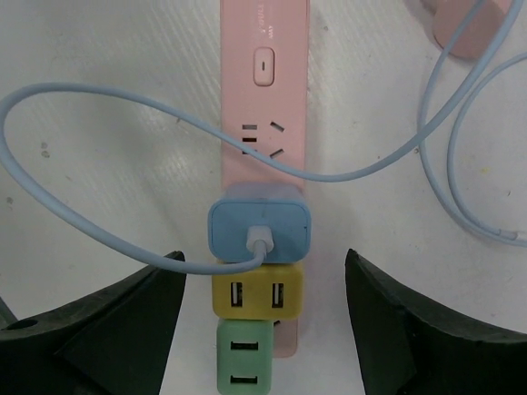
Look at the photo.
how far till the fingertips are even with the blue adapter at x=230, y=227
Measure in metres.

About 0.010 m.

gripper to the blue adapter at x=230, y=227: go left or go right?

left

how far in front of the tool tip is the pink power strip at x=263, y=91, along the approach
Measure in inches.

It's 3.2 in.

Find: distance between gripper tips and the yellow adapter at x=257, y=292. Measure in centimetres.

I'd put it at 1.6 cm.

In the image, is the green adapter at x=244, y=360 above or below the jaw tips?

The green adapter at x=244, y=360 appears below the jaw tips in the image.

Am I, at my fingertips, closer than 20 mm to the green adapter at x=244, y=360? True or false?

False.

